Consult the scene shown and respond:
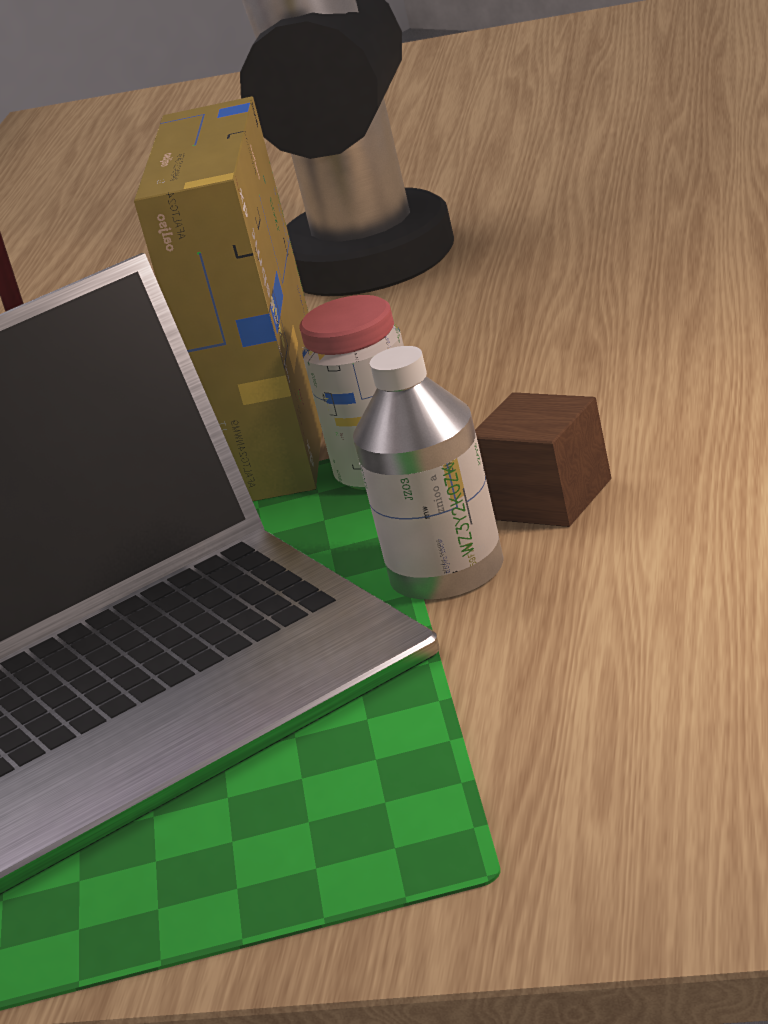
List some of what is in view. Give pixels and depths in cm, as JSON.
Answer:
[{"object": "box", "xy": [234, 288], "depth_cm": 136.0}]

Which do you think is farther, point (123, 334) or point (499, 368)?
point (499, 368)

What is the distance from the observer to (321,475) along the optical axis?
1.442 metres

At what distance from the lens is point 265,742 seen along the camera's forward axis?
116.9 centimetres

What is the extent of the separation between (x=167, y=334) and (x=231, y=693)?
254 millimetres

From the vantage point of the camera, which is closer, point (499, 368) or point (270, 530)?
point (270, 530)

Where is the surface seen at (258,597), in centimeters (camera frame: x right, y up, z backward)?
(-7.3, -5.0, -129.1)

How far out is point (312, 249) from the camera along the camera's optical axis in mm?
1714

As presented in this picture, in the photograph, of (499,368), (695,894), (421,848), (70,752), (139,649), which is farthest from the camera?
(499,368)

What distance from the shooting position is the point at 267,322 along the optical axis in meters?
1.370

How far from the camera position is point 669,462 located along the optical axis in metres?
1.357

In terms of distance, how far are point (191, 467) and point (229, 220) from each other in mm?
152

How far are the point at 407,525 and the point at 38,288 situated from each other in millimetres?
725

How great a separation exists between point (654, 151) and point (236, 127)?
0.532 metres

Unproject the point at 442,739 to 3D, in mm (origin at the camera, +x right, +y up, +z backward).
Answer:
(30, -118, -1143)

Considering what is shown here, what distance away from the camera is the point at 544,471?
130.0cm

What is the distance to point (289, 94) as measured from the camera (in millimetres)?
1644

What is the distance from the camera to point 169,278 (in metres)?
1.357
